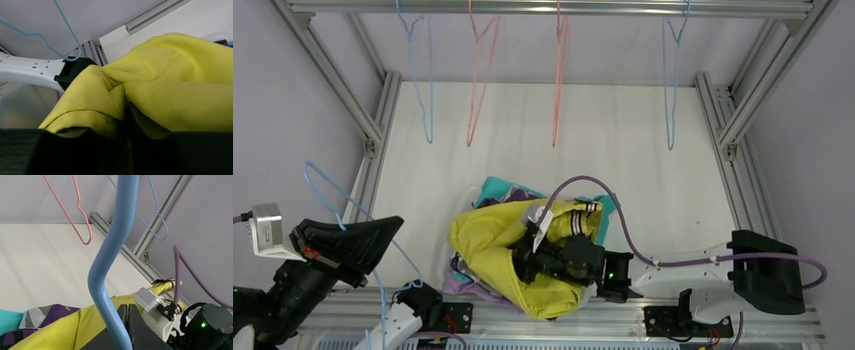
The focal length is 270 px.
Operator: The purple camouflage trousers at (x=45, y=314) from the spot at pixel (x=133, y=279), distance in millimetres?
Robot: 578
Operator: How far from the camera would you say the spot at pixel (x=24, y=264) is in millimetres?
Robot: 826
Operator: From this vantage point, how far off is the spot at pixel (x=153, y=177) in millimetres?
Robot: 1144
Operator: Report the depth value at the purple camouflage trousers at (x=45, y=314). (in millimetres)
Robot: 471
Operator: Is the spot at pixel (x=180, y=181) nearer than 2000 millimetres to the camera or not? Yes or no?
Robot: Yes.
